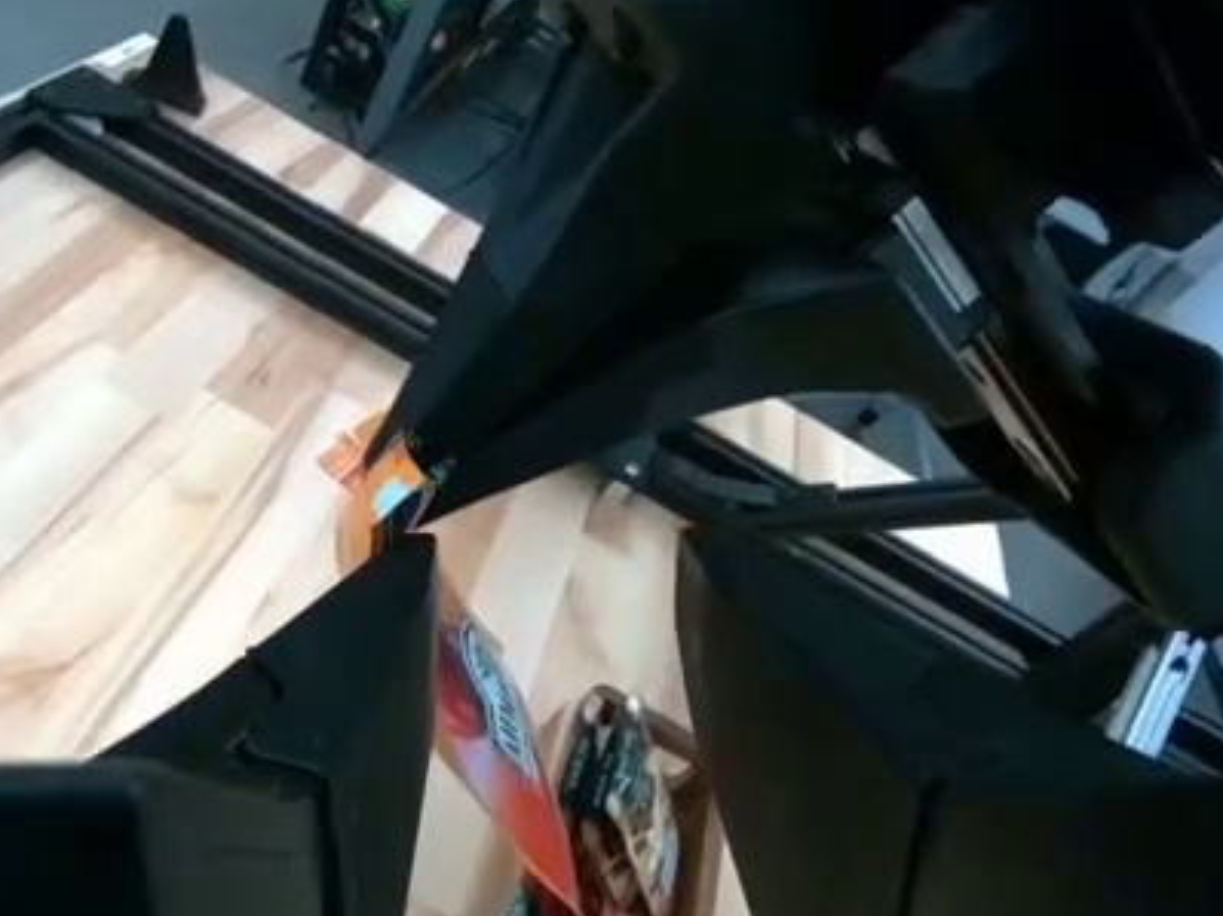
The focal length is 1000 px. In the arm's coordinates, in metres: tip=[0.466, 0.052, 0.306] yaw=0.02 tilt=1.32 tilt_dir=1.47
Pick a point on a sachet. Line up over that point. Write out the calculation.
Sachet: pixel (473, 690)
Going straight down, the gripper lands at: (451, 736)
Error right in the picture ≈ 0.002 m
Error up in the picture ≈ 0.008 m
Picture right, in the arm's axes = (cos(yaw), sin(yaw)) = (cos(0.02), sin(0.02)) = (1.000, 0.020)
Picture up, in the arm's axes = (-sin(yaw), cos(yaw)) = (-0.020, 1.000)
Move = error right · picture right + error up · picture up = 0.002 · (1.000, 0.020) + 0.008 · (-0.020, 1.000) = (0.002, 0.008) m
New position = tip + move = (0.466, 0.052) + (0.002, 0.008) = (0.468, 0.060) m
Distance to move = √(0.002² + 0.008²) = 0.008 m
Lined up already (within 0.02 m)? 0.008 < 0.02, so yes
